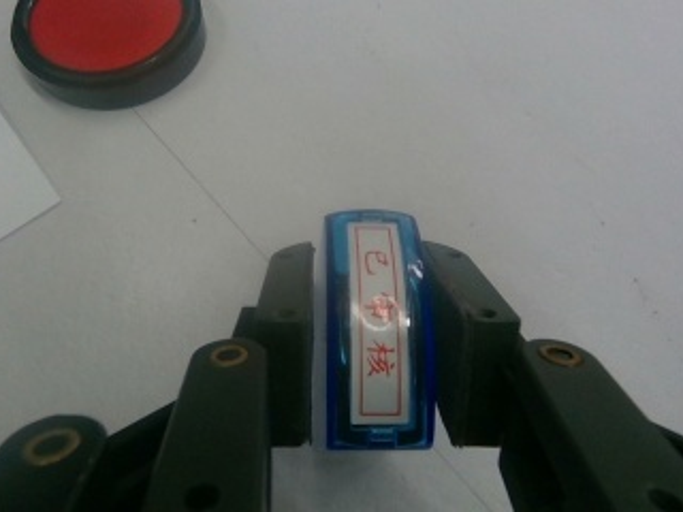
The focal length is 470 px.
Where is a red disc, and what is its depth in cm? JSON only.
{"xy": [92, 37], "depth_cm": 16.7}
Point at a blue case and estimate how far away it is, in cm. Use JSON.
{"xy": [378, 329], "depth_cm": 8.3}
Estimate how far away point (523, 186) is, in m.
0.162
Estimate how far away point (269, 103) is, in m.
0.172
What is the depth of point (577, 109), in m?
0.175
